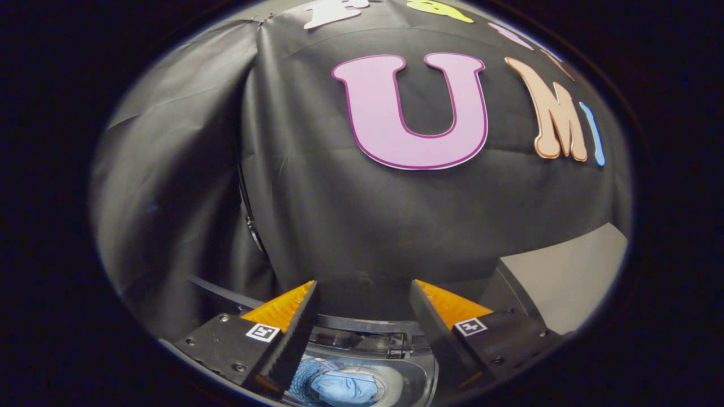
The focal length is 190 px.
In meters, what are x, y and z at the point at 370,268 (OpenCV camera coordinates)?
(0.006, 0.124, 0.330)

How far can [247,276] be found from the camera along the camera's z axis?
327 millimetres

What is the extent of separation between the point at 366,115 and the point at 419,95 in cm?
9.1

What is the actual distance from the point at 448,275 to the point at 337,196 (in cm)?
26.6

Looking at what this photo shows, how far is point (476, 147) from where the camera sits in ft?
0.75

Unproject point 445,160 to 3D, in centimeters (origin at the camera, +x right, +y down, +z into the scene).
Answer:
(11.7, -8.6, 24.8)

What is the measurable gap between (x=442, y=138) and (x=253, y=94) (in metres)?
0.34

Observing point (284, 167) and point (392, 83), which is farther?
point (284, 167)

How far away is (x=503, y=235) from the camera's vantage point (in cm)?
26.8

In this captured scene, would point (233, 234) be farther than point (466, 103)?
Yes

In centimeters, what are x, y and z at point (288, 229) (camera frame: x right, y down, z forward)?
(-14.7, 4.1, 32.4)

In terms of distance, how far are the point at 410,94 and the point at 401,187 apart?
0.559 ft

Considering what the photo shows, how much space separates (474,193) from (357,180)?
189 mm

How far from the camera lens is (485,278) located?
0.30 m

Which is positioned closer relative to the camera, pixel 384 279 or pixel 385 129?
pixel 385 129

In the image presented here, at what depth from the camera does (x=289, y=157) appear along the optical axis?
11.10 inches

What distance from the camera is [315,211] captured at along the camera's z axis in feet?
1.02

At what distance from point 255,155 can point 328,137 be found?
134mm

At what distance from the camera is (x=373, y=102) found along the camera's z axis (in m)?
0.23

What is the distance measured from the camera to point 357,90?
22.7cm

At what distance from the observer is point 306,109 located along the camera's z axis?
252mm
